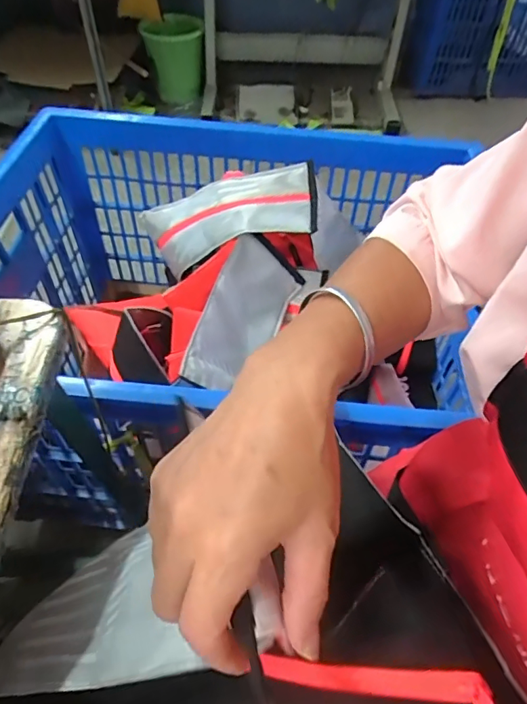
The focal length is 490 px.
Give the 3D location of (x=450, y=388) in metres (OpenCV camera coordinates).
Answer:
(0.319, 0.063, 0.841)

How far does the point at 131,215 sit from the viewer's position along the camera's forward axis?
3.497 ft

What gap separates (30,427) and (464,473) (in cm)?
31.9

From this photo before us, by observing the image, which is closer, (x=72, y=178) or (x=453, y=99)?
(x=72, y=178)

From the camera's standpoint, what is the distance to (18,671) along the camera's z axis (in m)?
0.312

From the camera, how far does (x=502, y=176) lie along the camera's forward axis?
0.273m

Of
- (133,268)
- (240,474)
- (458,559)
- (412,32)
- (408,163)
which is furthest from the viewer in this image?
(412,32)

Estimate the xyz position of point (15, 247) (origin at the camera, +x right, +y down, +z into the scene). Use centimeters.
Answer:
(-41.1, -17.4, 81.7)

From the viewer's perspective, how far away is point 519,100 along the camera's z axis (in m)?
2.157

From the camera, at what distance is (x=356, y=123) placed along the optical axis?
201.5cm

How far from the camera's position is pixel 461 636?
346mm

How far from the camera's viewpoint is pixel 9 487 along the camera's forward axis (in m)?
0.296

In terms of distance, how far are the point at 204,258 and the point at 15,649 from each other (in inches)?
21.03

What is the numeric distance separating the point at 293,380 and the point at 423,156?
0.846 m

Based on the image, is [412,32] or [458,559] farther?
[412,32]

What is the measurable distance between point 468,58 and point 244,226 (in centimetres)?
200.6

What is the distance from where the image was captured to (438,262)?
12.80 inches

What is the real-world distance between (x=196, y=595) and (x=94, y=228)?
3.294ft

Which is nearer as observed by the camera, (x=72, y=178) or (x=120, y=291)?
(x=72, y=178)

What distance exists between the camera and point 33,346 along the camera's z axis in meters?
0.360

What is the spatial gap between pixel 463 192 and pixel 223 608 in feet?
0.902

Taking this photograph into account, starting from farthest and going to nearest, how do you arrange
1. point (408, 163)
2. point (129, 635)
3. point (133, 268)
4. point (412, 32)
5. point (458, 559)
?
point (412, 32) > point (133, 268) > point (408, 163) > point (458, 559) > point (129, 635)

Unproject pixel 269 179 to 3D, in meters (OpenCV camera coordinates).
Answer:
(0.010, -0.260, 0.743)
